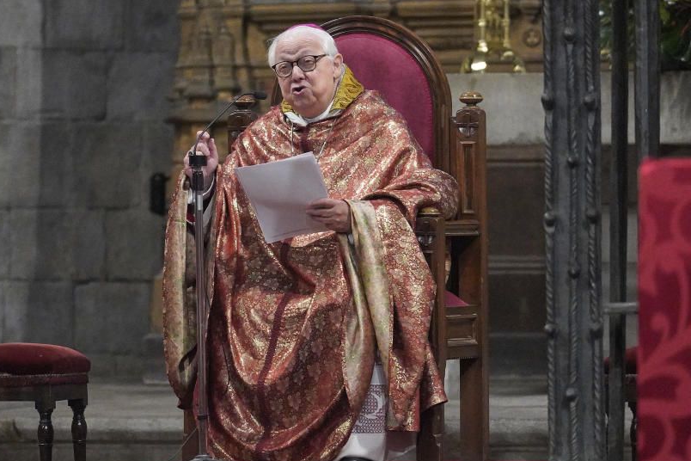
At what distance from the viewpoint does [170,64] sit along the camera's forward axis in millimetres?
18011

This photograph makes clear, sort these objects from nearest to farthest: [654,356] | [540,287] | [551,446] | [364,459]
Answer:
[654,356] → [551,446] → [364,459] → [540,287]

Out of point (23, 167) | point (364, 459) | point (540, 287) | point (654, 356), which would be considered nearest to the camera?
point (654, 356)

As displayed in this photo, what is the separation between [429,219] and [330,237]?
1.10 ft

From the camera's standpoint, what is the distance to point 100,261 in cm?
1802

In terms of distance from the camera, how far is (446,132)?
995 cm

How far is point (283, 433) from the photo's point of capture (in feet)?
30.0

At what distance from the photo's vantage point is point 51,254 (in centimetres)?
1794

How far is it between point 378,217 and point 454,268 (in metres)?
0.87

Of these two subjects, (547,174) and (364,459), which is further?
(364,459)

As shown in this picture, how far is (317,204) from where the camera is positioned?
8.92m

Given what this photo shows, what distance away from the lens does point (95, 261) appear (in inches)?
710

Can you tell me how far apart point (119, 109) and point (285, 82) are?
334 inches

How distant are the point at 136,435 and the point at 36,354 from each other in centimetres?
231

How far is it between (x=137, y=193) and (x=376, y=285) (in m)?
9.02

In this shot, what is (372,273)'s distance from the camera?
9.04 m

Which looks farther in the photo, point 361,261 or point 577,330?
point 361,261

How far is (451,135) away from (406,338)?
1.05m

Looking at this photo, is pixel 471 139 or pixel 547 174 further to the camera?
pixel 471 139

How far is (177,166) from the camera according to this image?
16.2m

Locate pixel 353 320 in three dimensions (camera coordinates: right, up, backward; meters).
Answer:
(0.02, -0.23, -9.11)

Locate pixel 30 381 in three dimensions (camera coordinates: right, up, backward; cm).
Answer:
(-88, -42, -992)

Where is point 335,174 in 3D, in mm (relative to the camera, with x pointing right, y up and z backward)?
(-27, 154, -9719)
